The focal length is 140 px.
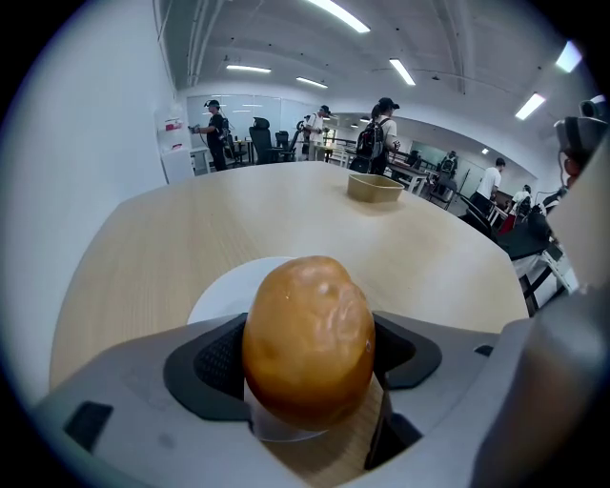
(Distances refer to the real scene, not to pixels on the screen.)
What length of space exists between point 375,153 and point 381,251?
168.6 cm

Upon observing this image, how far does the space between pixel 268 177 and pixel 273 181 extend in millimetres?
52

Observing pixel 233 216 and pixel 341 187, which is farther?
pixel 341 187

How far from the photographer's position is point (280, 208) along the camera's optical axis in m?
0.268

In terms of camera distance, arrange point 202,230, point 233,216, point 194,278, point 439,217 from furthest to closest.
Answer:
point 439,217 → point 233,216 → point 202,230 → point 194,278

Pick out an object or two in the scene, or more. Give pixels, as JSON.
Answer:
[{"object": "food", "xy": [307, 338]}]

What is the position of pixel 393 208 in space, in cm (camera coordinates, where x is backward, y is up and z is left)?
(-32.9, 9.2, -21.9)

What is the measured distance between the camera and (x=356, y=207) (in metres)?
0.305

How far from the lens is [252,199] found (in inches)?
11.51

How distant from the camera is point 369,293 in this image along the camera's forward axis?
0.139 meters

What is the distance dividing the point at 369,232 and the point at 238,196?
0.932 feet

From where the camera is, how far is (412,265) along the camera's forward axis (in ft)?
0.572

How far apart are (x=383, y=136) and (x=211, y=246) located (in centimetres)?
186.2

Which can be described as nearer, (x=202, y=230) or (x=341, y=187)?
(x=202, y=230)

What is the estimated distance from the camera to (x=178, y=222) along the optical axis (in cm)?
21.0

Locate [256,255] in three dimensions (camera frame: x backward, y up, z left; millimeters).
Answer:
(-166, -14, 60)

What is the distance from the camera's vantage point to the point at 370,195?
329 mm

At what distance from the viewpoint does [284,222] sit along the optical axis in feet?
0.755
